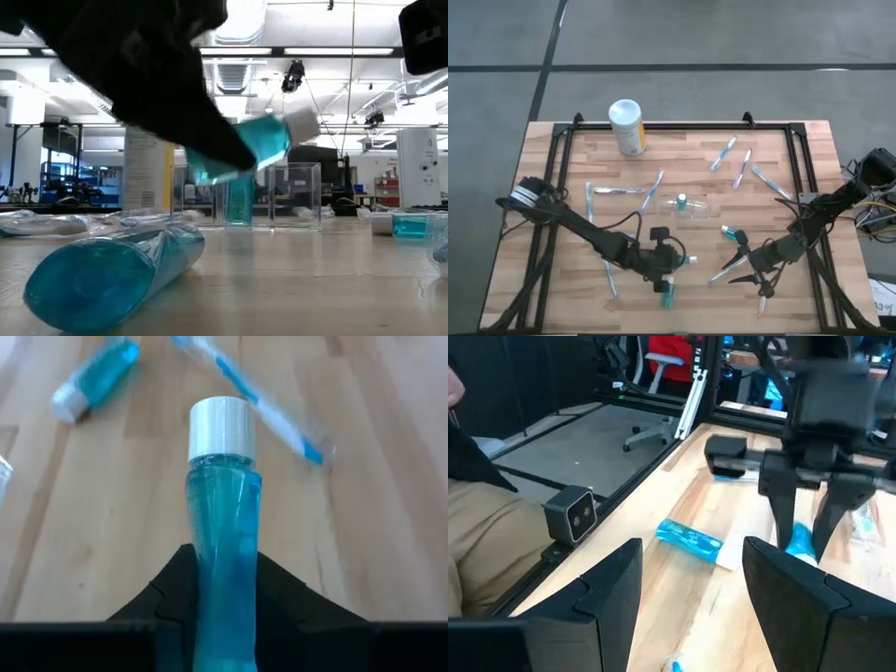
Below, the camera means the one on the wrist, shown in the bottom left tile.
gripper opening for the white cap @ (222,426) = 21 mm
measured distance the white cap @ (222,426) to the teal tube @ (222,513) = 27 mm
